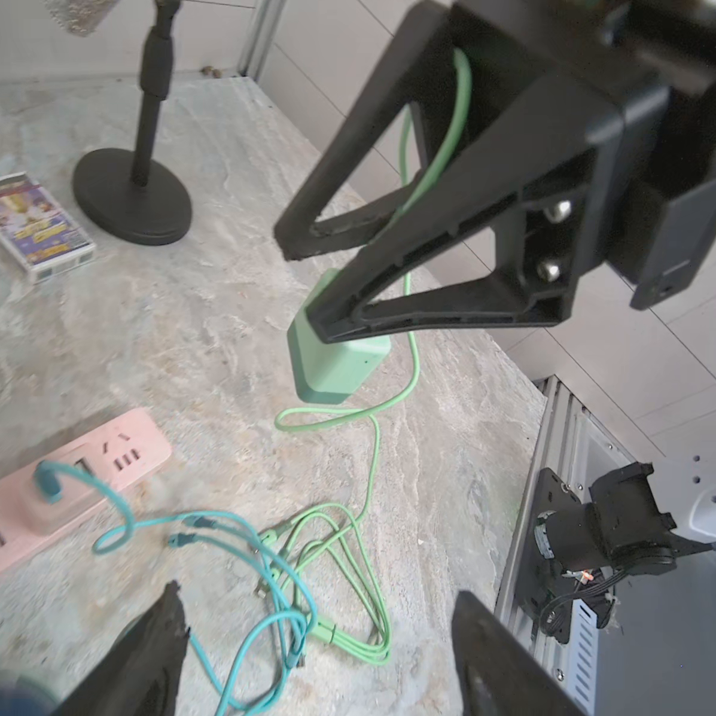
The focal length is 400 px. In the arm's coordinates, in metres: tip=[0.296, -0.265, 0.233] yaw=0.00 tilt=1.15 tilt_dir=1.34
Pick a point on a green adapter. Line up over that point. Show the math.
Green adapter: at (338, 361)
Spot straight below the gripper: (162, 658)
Offset right in the picture ≈ 0.015 m
Offset up in the picture ≈ 0.083 m
Picture right, in the arm's axes = (cos(yaw), sin(yaw)) = (cos(0.00), sin(0.00)) = (1.000, 0.000)
Picture up, in the arm's axes = (-sin(yaw), cos(yaw)) = (0.000, 1.000)
Move = offset right * picture right + offset up * picture up = 0.015 * (1.000, 0.000) + 0.083 * (0.000, 1.000) = (0.015, 0.083) m
Target = tip + move = (0.296, -0.265) + (0.015, 0.083) = (0.311, -0.182) m
Distance to move = sqrt(0.015^2 + 0.083^2) = 0.084 m
Already lined up (within 0.02 m)? 0.084 >= 0.02, so no
